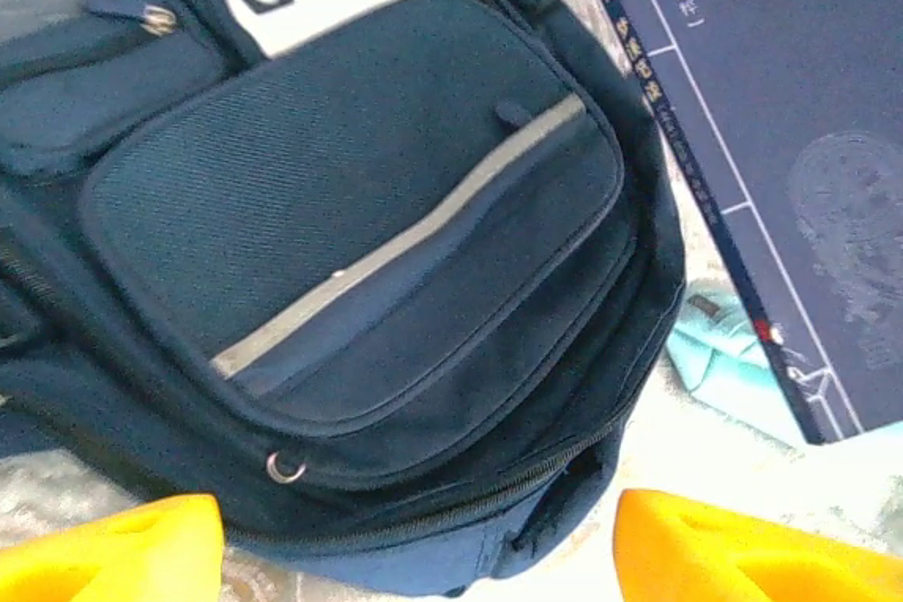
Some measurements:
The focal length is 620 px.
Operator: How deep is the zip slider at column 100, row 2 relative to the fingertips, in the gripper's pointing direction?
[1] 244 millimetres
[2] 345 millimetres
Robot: 1
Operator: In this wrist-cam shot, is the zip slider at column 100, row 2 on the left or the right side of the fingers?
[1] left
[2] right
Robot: 1
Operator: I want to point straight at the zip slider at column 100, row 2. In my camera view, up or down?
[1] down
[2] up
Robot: 2
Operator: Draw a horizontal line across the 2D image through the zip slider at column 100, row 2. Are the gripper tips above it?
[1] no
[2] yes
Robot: 1
